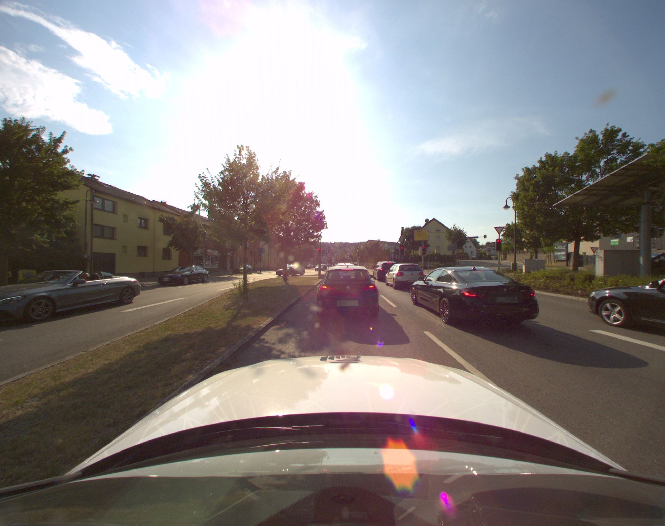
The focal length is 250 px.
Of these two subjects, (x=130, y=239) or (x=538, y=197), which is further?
(x=130, y=239)

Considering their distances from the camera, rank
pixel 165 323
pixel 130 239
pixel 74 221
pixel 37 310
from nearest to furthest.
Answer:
pixel 165 323, pixel 37 310, pixel 74 221, pixel 130 239

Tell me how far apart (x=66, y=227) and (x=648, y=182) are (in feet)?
92.0

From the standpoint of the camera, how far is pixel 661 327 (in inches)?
191

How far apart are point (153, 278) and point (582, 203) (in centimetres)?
3266

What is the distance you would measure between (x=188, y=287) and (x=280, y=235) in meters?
7.36

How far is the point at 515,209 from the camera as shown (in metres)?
16.4

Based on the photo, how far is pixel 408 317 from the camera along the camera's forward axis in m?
6.83

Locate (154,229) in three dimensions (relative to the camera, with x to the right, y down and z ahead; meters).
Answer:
(-18.97, -3.31, 25.75)

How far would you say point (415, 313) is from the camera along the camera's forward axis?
23.7 ft

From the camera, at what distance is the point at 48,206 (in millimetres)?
13047

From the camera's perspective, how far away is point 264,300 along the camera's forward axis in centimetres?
931

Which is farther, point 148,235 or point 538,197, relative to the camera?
point 148,235

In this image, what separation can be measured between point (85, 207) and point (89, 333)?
20.0 meters

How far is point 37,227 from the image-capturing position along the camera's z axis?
12.8 metres

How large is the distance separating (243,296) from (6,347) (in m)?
6.19

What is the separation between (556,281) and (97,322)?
1885 centimetres

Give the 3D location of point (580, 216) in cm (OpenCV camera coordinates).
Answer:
(1417, -256, 1451)

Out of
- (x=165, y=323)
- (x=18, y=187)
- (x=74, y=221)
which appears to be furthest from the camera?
(x=74, y=221)

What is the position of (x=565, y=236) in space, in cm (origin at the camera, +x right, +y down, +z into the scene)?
(1435, -153, 1567)

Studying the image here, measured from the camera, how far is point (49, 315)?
716 cm

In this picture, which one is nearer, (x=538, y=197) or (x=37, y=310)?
(x=37, y=310)

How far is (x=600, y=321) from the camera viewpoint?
19.8ft
